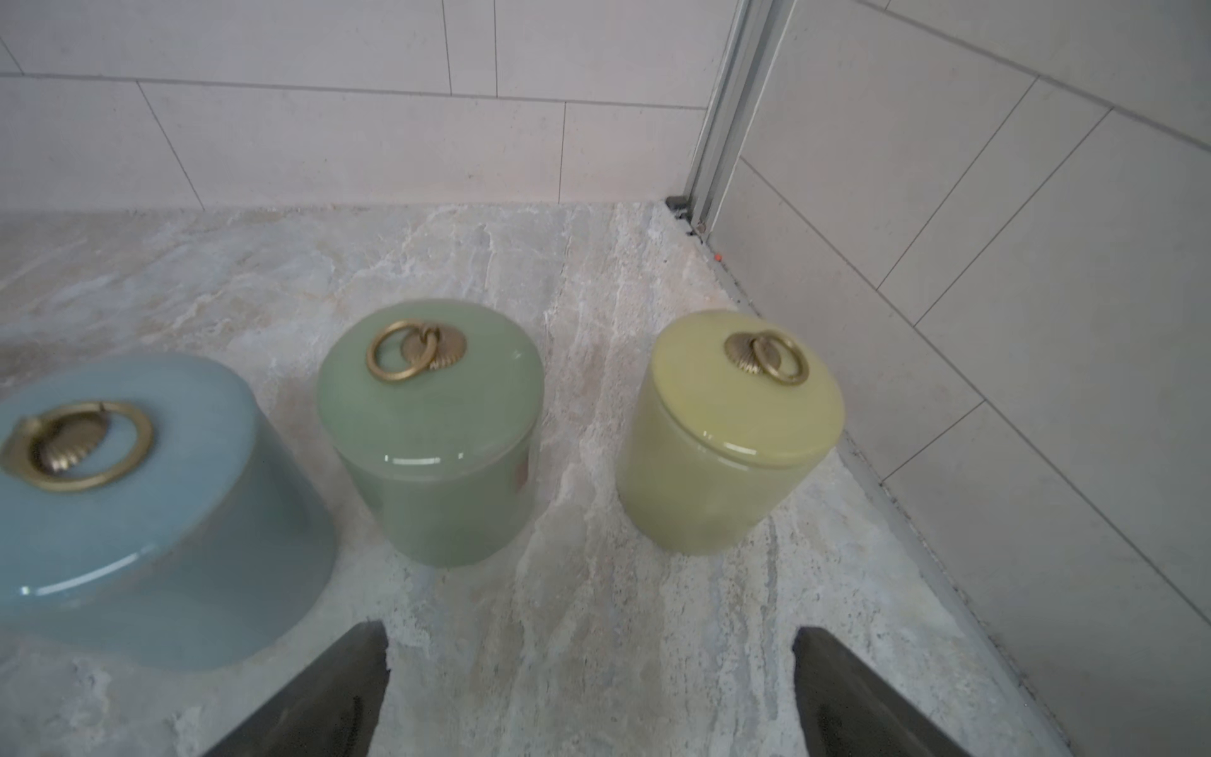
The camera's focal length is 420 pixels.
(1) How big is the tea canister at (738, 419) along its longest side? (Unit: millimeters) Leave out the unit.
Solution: 111
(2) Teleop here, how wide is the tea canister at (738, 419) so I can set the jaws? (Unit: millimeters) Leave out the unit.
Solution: 73
